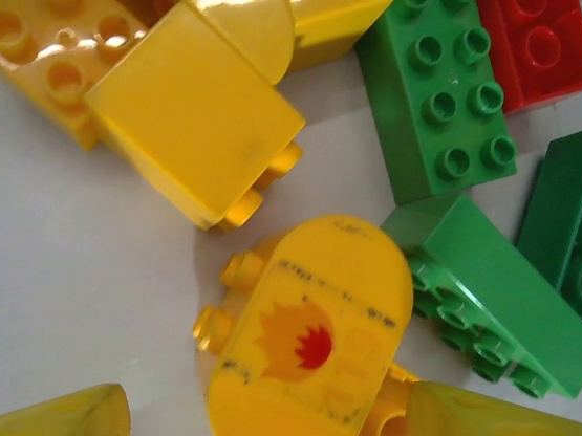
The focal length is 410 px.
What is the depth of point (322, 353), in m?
0.09
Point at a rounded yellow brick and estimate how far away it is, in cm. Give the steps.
Position in the image: (307, 347)
Endpoints: (228, 337), (391, 359)
Apparent span = √((391 − 228)² + (359 − 337)²) = 164 px
Actual span ≈ 4.0 cm
Distance = focal length × actual span / apparent span = 410 × 4.0 / 164 = 10.0 cm
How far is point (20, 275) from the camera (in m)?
0.11
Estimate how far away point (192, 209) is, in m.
0.10
